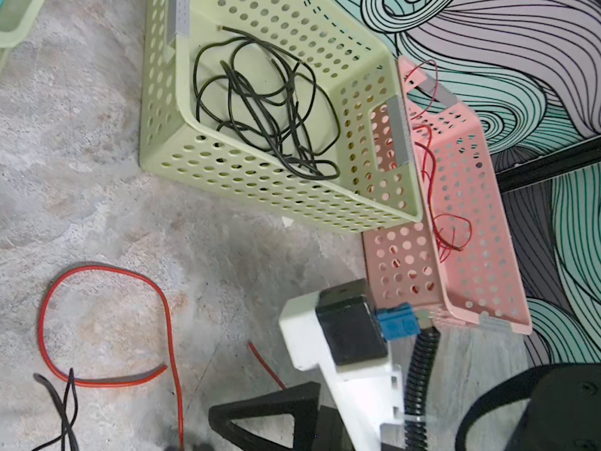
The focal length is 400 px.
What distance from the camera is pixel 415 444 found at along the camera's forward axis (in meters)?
0.21

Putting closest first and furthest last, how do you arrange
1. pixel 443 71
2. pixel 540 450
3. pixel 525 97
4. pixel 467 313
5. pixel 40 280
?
pixel 540 450
pixel 40 280
pixel 467 313
pixel 443 71
pixel 525 97

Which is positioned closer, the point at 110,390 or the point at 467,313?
the point at 110,390

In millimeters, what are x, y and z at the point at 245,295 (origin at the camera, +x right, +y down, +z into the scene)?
(-50, 58, 354)

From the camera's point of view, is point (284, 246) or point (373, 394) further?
point (284, 246)

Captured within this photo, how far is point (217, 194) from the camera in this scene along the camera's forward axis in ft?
1.18

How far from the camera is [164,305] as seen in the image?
285mm

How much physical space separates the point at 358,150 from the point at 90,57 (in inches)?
12.58

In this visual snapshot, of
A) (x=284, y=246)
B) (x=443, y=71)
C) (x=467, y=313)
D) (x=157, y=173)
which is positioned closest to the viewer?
(x=157, y=173)

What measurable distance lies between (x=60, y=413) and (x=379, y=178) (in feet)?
1.27

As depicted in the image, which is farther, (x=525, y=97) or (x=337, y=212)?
(x=525, y=97)

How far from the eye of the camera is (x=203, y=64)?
1.288 ft

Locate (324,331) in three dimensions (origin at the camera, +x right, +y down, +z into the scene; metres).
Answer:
(0.009, 0.046, 0.195)

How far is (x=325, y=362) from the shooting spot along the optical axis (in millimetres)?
197

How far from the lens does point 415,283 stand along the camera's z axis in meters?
0.46

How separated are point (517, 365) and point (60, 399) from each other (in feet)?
2.35

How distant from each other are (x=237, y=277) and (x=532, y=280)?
2.347ft

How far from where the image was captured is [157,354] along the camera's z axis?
274 millimetres

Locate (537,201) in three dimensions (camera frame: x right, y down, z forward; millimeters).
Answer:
(434, -42, 936)

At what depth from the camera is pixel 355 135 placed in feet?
1.70

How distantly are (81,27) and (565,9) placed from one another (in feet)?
2.13

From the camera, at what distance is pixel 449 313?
46.3cm
